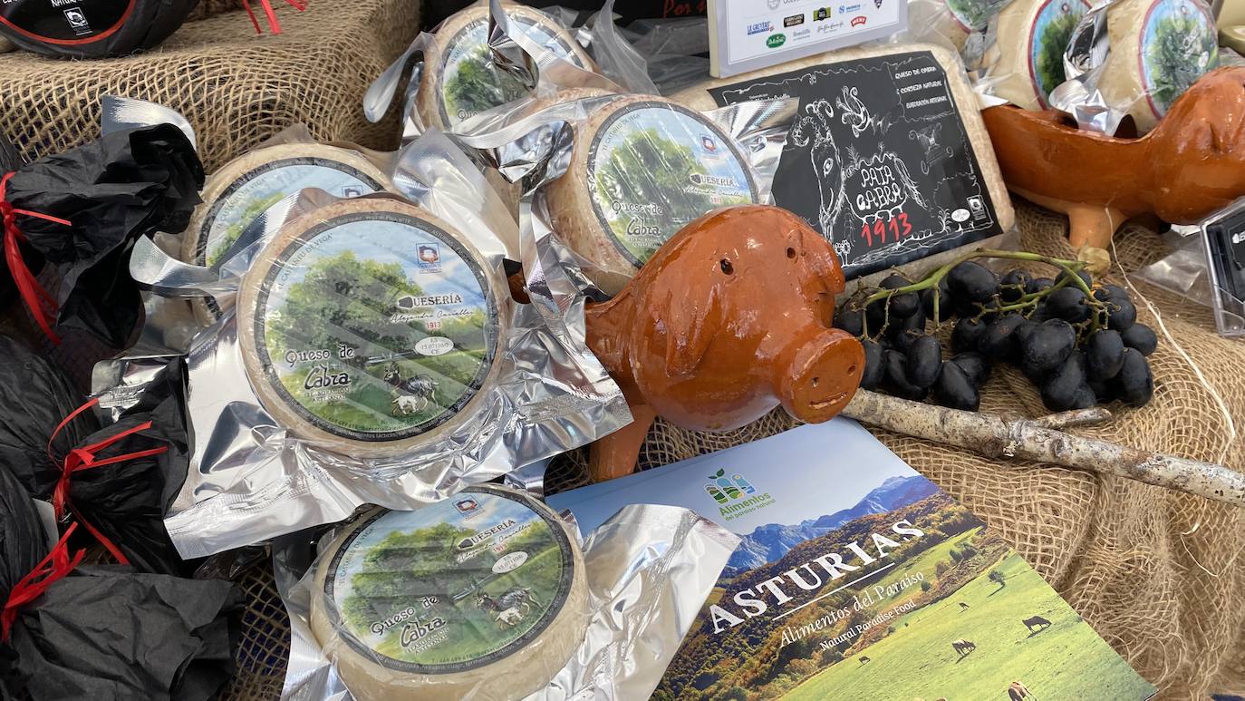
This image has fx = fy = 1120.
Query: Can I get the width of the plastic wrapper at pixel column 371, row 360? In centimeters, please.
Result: 17.2 centimeters
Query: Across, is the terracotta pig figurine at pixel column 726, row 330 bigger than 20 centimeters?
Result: No
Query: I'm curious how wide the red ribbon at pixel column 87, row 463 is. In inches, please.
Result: 2.1 inches
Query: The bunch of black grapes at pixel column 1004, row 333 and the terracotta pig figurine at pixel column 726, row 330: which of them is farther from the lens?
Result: The bunch of black grapes
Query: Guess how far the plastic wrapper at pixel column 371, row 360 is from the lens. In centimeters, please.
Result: 47.5 centimeters
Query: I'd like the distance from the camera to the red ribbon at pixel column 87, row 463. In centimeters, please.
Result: 46.0 centimeters
